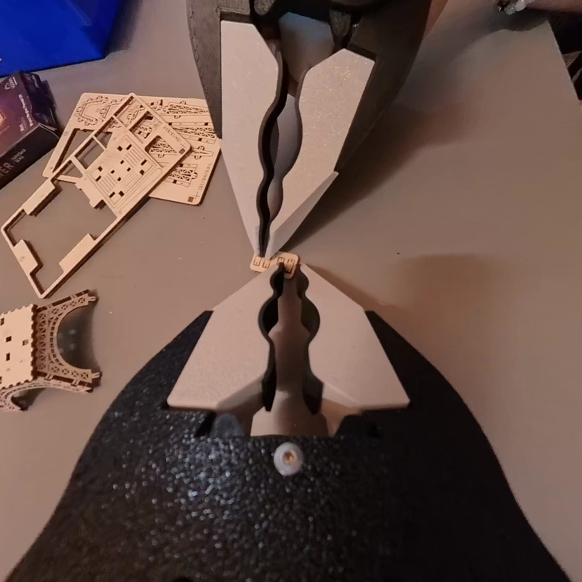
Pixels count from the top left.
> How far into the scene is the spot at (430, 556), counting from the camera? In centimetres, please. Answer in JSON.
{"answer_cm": 3.9}
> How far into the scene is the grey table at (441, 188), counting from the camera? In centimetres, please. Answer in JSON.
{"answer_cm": 14.8}
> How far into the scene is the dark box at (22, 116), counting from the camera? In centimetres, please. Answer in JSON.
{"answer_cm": 21.7}
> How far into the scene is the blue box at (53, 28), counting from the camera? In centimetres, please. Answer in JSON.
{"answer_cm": 21.6}
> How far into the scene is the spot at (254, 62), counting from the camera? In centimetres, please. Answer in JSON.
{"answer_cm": 10.1}
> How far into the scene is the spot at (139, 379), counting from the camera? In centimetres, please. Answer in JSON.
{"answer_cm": 7.0}
